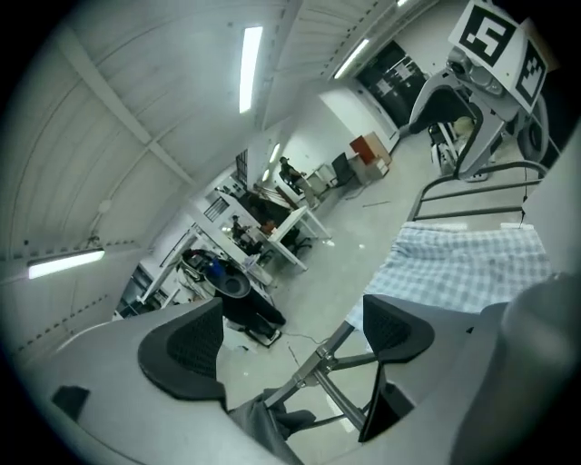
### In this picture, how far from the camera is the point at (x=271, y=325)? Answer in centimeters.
Roughly 167.6 centimeters.

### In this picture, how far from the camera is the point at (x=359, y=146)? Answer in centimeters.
Roughly 277.9 centimeters.

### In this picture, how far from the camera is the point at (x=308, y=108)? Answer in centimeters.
Roughly 277.9 centimeters.

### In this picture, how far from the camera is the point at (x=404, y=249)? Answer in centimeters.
Roughly 27.4 centimeters.

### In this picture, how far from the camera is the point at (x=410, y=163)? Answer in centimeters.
Roughly 210.2 centimeters.

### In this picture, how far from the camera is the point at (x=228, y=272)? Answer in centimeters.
Roughly 128.5 centimeters.

